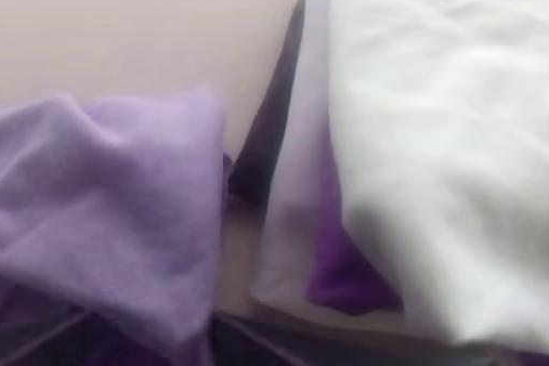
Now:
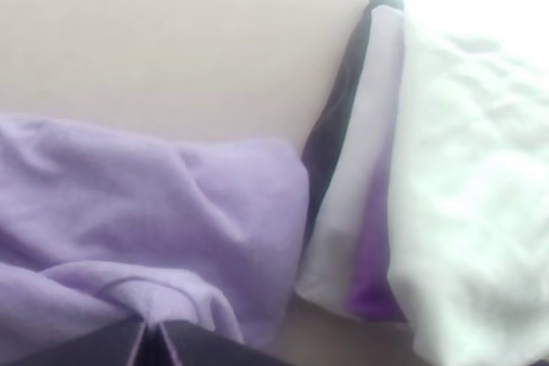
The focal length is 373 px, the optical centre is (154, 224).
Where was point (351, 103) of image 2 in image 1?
[296, 65]
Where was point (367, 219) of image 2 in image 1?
[325, 176]
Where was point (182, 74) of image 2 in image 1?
[117, 76]
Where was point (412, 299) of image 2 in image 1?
[381, 238]
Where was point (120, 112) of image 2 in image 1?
hidden
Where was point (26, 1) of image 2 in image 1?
out of view
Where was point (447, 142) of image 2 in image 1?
[394, 40]
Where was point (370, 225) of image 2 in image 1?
[328, 181]
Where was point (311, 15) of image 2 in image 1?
[254, 2]
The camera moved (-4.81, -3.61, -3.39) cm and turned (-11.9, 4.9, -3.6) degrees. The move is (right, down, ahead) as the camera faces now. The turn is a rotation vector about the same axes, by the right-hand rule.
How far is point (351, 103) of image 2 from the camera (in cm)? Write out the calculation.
Match in image 1: (296, 65)
Lens distortion: too large to triangulate
Estimated depth ≈ 17.7 cm
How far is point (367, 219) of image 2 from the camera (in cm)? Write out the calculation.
Match in image 1: (325, 176)
Lens distortion: too large to triangulate
Estimated depth ≈ 15.3 cm
